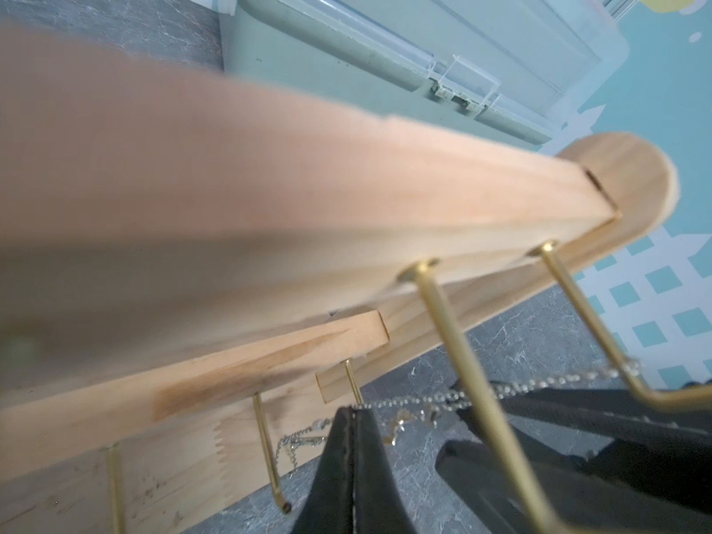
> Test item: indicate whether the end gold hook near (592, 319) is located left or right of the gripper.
Right
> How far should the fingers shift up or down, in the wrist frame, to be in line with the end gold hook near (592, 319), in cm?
Up: 5.2 centimetres
